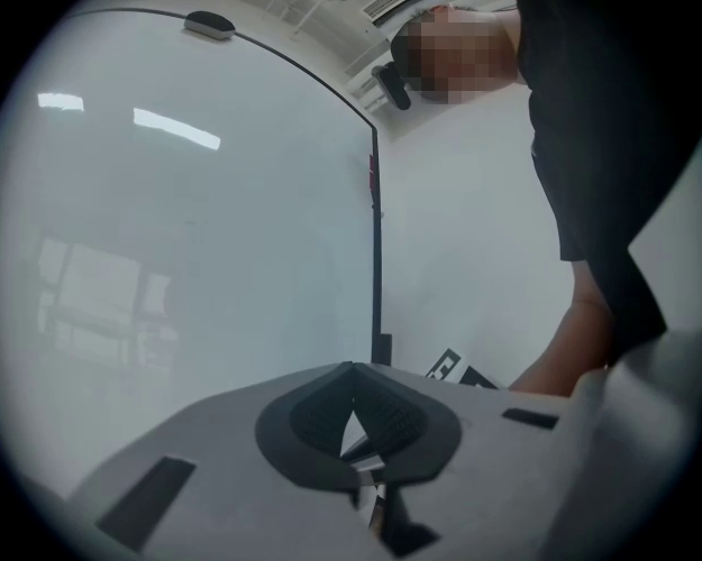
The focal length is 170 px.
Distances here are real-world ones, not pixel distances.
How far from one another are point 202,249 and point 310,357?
16.6 cm

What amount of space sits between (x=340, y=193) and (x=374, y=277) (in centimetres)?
15.5

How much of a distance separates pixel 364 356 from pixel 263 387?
0.205 m

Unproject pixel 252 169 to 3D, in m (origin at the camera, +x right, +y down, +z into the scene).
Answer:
(-0.120, -0.135, 0.167)

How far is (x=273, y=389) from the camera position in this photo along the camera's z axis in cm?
6.4

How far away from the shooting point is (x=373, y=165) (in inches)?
13.81

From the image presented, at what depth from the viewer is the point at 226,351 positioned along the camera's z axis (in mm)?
132

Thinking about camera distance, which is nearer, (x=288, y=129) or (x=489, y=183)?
(x=288, y=129)

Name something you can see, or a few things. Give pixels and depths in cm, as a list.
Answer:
- whiteboard (195, 240): 12.5 cm

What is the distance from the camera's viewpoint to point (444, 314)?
26.93 inches

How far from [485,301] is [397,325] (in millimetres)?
420

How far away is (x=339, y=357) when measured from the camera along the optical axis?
0.222 meters

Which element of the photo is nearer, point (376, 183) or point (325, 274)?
point (325, 274)

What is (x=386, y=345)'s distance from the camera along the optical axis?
0.269 metres

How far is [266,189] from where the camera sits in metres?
0.180

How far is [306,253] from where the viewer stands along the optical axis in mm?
210

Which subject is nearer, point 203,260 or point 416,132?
point 203,260

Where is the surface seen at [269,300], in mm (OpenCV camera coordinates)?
(-88, 21, 171)
